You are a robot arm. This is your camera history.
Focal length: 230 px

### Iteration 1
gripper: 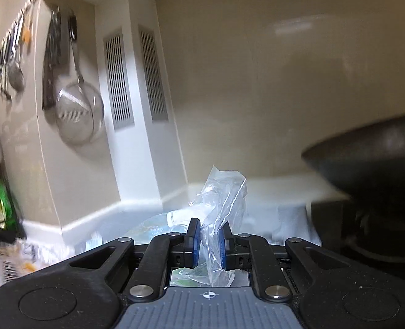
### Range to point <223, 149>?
25.9in

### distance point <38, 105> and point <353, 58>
31.5in

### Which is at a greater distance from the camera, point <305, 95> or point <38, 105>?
point <305, 95>

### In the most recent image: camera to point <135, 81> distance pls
22.7in

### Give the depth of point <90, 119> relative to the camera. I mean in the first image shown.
21.3in


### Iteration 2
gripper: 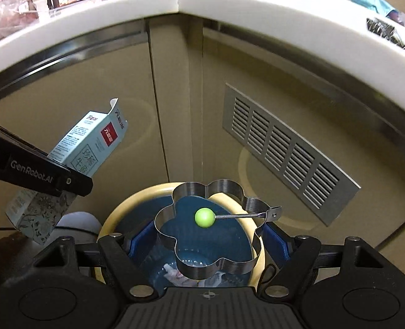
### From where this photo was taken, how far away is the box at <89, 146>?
7.6in

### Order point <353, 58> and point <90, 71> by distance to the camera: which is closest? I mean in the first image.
point <353, 58>

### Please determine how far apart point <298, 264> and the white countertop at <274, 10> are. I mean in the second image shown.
8.2in


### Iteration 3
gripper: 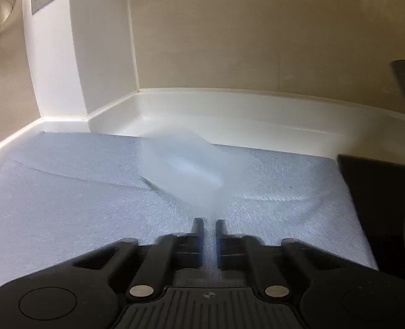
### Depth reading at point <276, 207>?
6.8in

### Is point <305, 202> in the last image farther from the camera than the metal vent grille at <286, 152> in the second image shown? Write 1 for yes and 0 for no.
0

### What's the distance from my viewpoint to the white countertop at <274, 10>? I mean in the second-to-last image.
6.8in

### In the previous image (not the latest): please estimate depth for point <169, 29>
12.8in

